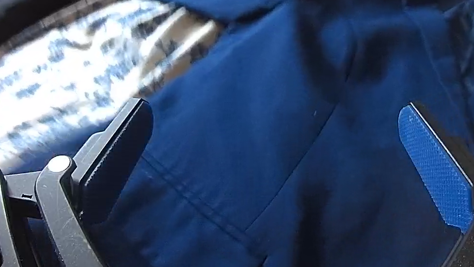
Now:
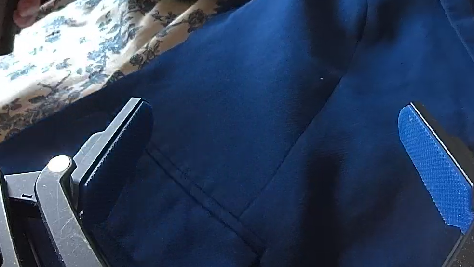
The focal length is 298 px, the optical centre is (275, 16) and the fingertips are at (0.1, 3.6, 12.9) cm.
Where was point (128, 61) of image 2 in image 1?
[136, 91]
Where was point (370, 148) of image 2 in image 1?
[356, 176]
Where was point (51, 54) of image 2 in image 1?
[56, 74]
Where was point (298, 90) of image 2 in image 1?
[293, 121]
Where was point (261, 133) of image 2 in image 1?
[261, 160]
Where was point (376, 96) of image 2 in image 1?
[362, 128]
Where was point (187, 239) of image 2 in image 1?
[200, 249]
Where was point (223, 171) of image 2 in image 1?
[229, 192]
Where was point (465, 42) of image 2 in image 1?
[443, 82]
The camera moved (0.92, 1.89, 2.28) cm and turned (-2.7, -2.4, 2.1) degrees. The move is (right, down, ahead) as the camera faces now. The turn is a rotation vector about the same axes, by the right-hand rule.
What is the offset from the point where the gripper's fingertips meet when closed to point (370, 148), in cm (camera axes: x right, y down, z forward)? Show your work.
In image 1: (356, 176)
Lens distortion: too large to triangulate
Estimated depth ≈ 13.1 cm
Right of the camera ≈ 4.7 cm
Down from the camera ≈ 6.5 cm
Offset = (right, down, depth) - fingertips = (4.7, 6.5, 13.1) - (0.1, 3.6, 12.9) = (4.6, 2.9, 0.2) cm
Between the fingers? no
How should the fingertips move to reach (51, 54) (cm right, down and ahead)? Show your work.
In image 1: (56, 74)
Lens distortion: too large to triangulate
Estimated depth ≈ 23.7 cm
Right of the camera ≈ -22.7 cm
Down from the camera ≈ 3.9 cm
Offset = (right, down, depth) - fingertips = (-22.7, 3.9, 23.7) - (0.1, 3.6, 12.9) = (-22.8, 0.3, 10.8) cm
Between the fingers? no
